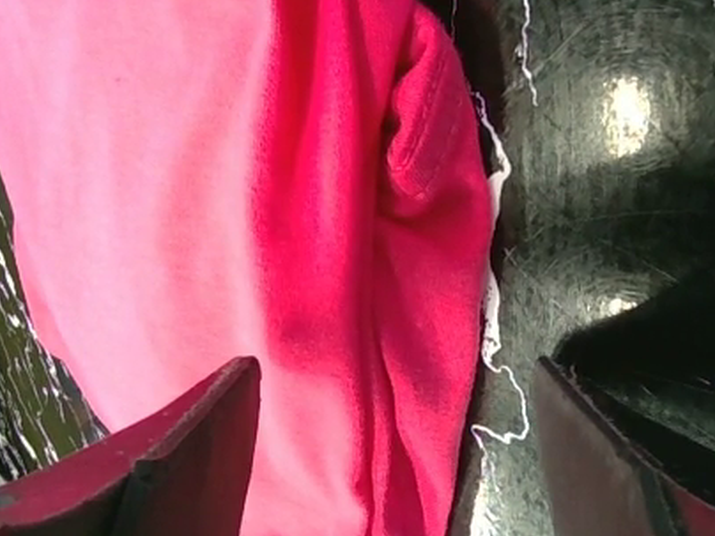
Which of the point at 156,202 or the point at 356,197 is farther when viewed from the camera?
the point at 156,202

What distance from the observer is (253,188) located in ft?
0.451

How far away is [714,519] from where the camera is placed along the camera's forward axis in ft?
0.206

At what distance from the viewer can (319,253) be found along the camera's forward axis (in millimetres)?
142

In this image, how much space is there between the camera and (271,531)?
0.208 m

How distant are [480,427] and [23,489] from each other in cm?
11.5

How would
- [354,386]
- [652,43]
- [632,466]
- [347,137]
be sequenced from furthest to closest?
[354,386] > [347,137] > [652,43] > [632,466]

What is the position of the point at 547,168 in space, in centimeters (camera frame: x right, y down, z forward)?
(3.7, -1.9, 13.2)

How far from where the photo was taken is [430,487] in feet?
0.584

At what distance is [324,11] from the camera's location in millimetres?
125

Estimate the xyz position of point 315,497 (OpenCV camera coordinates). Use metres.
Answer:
(-0.011, 0.060, 0.180)

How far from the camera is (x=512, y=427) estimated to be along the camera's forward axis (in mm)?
164

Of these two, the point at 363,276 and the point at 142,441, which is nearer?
the point at 142,441

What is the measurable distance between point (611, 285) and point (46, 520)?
4.10 inches

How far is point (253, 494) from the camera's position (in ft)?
0.657

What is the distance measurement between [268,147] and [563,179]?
0.186 ft

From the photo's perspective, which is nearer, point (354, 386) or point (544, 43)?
point (544, 43)

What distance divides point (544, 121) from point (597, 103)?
0.011 metres

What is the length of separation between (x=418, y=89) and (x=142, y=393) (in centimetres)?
13.8

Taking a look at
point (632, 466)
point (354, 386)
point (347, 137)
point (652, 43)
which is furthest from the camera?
point (354, 386)

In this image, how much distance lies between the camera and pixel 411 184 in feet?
0.452

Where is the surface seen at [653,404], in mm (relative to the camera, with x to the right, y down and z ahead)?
(59, 27, 133)
